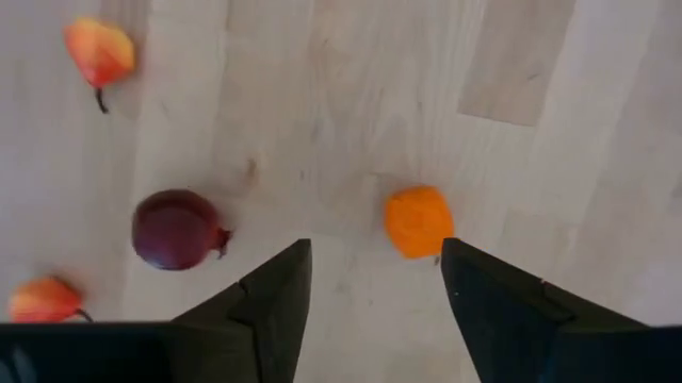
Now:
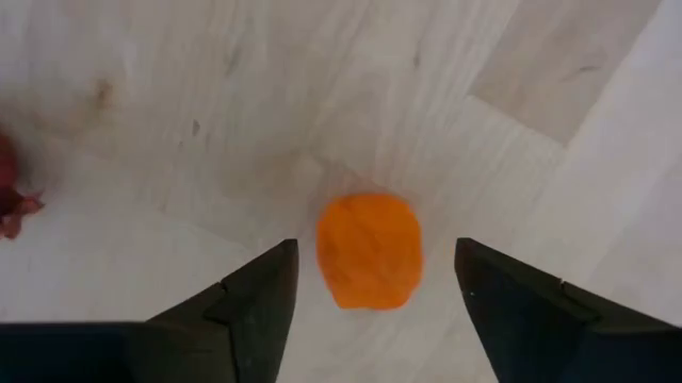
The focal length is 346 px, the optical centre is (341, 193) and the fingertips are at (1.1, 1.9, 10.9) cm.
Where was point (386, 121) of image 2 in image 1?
[410, 144]
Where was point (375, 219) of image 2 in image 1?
[415, 202]
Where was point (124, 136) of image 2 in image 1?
[267, 188]
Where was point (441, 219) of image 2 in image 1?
[461, 196]
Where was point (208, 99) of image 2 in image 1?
[306, 157]
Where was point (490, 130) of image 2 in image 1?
[478, 132]
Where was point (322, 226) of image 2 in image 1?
[385, 214]
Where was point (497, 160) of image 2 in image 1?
[487, 151]
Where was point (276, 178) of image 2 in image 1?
[351, 192]
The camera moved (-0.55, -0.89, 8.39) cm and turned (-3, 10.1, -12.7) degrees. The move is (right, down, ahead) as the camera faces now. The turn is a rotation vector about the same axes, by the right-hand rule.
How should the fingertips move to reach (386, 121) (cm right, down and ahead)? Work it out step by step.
In image 1: (410, 144)
Lens distortion: small
Without the rotation = (410, 144) rotated by (3, -10.1, 12.7) degrees = (360, 136)
Disparity in x = 360 - 386 = -26 px
Pixels from centre = 360 - 341 = 19 px
Depth = (focal length × move right - pixels from centre × move ahead) / disparity = (346 × (-0.55) - 19 × 8.39) / (-26) = (-190.3 - 159.41) / (-26) = -349.71 / (-26) = 13.5 cm
Right of the camera = (x - centre x) × depth / focal length = (386 - 341) × 13.5 / 346 = 1.8 cm
Down from the camera = (y - centre y) × depth / focal length = (121 - 193) × 13.5 / 346 = -2.8 cm
Offset = (right, down, depth) - fingertips = (1.8, -2.8, 13.5) - (1.1, 1.9, 10.9) = (0.7, -4.7, 2.6) cm
Between the fingers? no
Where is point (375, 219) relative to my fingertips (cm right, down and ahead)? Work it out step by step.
In image 1: (415, 202)
Lens distortion: small
Without the rotation = (415, 202) rotated by (3, -10.1, 12.7) degrees = (352, 193)
Disparity in y = 193 - 219 = -26 px
Pixels from centre = 193 - 193 = 0 px
Depth = (focal length × move down - pixels from centre × move ahead) / disparity = (346 × (-0.89) - 0 × 8.39) / (-26) = (-307.94 - 0) / (-26) = -307.94 / (-26) = 11.8 cm
Right of the camera = (x - centre x) × depth / focal length = (375 - 341) × 11.8 / 346 = 1.2 cm
Down from the camera = (y - centre y) × depth / focal length = (219 - 193) × 11.8 / 346 = 0.9 cm
Offset = (right, down, depth) - fingertips = (1.2, 0.9, 11.8) - (1.1, 1.9, 10.9) = (0.1, -1.0, 0.9) cm
Between the fingers? maybe
